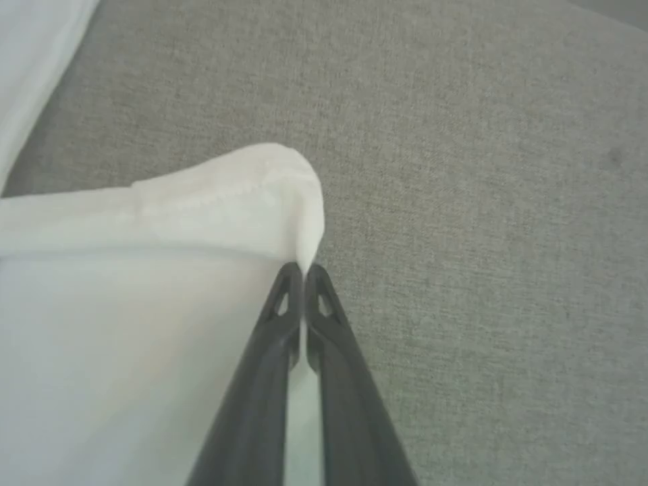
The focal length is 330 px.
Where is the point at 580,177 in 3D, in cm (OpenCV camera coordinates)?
(10.6, -2.7, 14.6)

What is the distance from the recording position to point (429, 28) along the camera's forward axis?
0.143 meters

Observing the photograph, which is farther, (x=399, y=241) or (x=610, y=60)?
(x=610, y=60)

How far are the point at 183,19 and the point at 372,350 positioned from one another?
5.73 inches

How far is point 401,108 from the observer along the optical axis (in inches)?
5.29

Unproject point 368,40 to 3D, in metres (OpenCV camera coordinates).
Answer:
(0.018, -0.083, 0.137)

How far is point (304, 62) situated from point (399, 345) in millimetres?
114

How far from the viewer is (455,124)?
13.7cm

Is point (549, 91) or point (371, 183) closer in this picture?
point (371, 183)

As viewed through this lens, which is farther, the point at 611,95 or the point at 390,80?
the point at 611,95

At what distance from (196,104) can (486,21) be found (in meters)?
0.131

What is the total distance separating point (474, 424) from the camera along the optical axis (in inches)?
4.90

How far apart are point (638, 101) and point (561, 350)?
12.2cm

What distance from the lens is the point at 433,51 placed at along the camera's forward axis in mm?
142

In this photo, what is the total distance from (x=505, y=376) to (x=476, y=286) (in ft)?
0.114

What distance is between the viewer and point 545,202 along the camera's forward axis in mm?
140

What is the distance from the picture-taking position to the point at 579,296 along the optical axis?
0.139 meters

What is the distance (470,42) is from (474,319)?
0.116 meters

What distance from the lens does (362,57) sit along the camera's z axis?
13.5 centimetres

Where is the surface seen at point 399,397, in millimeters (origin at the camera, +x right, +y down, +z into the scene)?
(27, 54, 119)

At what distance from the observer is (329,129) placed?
12.8 cm
